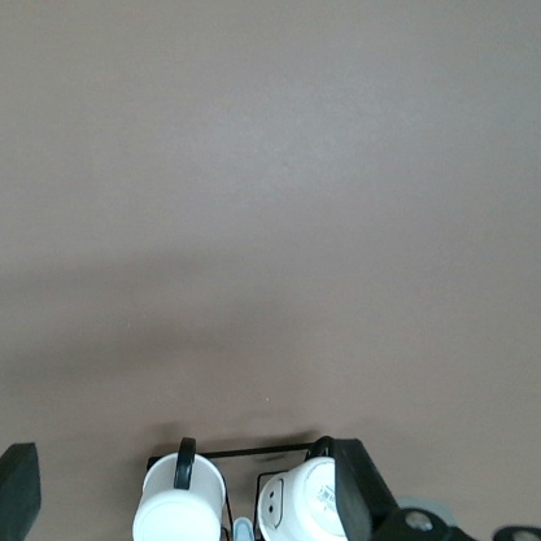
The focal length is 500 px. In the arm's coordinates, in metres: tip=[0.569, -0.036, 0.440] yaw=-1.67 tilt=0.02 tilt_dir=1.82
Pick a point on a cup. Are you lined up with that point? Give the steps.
Cup: pixel (175, 529)
Spot straight below the gripper: (216, 271)
Error right in the image ≈ -0.041 m
Error up in the image ≈ -0.235 m
Image right, in the arm's axes = (cos(yaw), sin(yaw)) = (cos(-1.67), sin(-1.67)) = (-0.099, -0.995)
Image up, in the arm's axes = (-sin(yaw), cos(yaw)) = (0.995, -0.099)
Move = error right × image right + error up × image up = -0.041 × (-0.099, -0.995) + (-0.235) × (0.995, -0.099) = (-0.230, 0.064) m
New position = tip + move = (0.569, -0.036) + (-0.230, 0.064) = (0.339, 0.028) m
Length of the move = √((-0.230)² + 0.064²) = 0.239 m
Lined up (within 0.02 m)? 0.239 ≥ 0.02, so no
